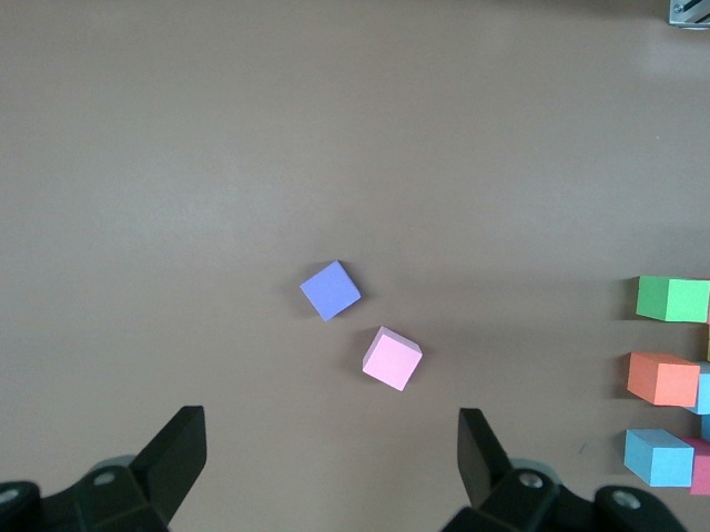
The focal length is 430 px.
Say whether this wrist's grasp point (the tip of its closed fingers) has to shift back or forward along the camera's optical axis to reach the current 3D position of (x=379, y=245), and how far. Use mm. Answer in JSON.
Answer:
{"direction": "forward", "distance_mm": 478}

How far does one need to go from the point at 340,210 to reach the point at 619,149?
429 mm

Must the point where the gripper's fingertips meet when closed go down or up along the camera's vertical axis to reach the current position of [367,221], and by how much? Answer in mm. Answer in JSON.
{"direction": "up", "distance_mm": 136}

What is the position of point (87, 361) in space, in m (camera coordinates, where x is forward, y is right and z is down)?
(0.646, -0.411, 0.138)

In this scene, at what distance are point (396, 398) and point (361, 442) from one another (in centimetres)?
8.9

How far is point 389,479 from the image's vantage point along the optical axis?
672mm

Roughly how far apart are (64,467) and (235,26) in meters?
0.712

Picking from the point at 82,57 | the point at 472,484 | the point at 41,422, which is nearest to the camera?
the point at 472,484

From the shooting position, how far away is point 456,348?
0.658 metres

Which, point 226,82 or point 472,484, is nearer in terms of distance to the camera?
point 472,484

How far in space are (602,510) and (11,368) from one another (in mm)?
803

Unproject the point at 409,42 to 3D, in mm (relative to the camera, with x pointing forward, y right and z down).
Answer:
(619, 74, -331)

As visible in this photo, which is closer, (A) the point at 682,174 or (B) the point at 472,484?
(B) the point at 472,484

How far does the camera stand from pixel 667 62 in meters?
0.631

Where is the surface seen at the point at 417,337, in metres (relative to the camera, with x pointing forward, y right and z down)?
(0.655, 0.090, 0.102)

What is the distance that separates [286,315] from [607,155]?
53.8 cm

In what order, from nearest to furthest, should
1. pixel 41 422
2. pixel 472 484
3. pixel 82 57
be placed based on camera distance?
1. pixel 472 484
2. pixel 82 57
3. pixel 41 422

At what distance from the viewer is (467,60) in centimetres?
62.3

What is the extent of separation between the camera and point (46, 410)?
0.650 meters

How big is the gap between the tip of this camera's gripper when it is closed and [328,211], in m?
0.497

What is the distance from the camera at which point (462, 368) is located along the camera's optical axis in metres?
0.661

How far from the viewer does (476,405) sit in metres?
0.666

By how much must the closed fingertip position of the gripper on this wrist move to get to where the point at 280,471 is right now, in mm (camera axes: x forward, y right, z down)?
(503, -112, 251)

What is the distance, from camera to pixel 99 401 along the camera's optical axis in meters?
0.651

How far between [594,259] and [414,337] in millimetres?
299

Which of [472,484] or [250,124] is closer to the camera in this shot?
[472,484]

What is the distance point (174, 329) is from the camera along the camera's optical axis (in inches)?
25.41
